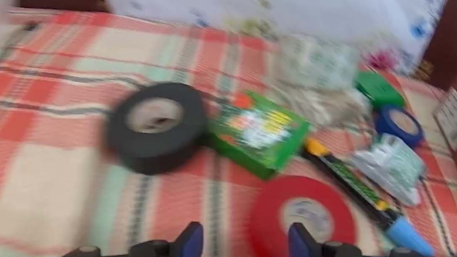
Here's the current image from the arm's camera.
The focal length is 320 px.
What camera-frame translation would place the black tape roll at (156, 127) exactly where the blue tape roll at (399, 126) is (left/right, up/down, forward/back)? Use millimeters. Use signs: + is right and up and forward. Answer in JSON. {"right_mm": 219, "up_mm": 11, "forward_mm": 89}
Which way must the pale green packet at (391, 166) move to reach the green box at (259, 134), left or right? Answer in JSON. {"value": "left"}
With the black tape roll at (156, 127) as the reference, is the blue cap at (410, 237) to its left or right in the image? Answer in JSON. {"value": "right"}
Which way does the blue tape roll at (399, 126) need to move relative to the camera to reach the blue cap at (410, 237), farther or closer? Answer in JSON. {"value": "closer"}
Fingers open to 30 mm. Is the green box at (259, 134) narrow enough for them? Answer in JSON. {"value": false}
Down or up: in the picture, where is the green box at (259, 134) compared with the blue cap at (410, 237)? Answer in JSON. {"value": "up"}
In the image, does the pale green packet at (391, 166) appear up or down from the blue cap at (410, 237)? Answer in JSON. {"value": "up"}
